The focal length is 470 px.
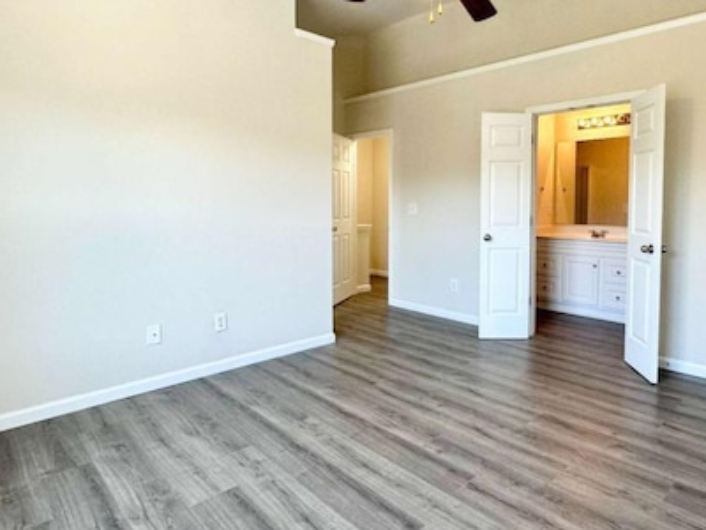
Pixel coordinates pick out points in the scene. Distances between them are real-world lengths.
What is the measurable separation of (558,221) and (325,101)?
11.5ft

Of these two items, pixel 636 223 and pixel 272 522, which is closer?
pixel 272 522

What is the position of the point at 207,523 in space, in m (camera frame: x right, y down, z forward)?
(-0.58, 1.08, 2.21)

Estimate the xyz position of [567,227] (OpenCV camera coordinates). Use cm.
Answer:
(280, -50, 566)

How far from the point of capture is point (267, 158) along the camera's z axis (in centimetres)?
399

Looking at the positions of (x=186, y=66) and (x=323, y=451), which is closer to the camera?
(x=323, y=451)

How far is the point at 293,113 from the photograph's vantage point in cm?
406

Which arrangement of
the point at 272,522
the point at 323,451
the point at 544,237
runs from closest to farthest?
the point at 272,522 < the point at 323,451 < the point at 544,237

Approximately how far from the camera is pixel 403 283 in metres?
5.74

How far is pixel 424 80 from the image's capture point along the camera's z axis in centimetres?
512

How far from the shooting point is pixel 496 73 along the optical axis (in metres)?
4.40

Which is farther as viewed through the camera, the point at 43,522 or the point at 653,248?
the point at 653,248

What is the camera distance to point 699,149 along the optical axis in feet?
9.96

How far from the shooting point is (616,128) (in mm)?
5066

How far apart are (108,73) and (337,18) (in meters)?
2.79

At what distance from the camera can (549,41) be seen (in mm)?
4033

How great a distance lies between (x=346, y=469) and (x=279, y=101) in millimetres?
2887

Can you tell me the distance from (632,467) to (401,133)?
13.9 ft

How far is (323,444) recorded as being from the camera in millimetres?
2759

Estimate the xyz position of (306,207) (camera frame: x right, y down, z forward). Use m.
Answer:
(-0.38, -0.53, 4.25)

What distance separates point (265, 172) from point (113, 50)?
1.29 metres

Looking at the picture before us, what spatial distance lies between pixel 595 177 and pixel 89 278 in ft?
17.1

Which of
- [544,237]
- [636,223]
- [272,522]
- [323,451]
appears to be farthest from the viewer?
[544,237]
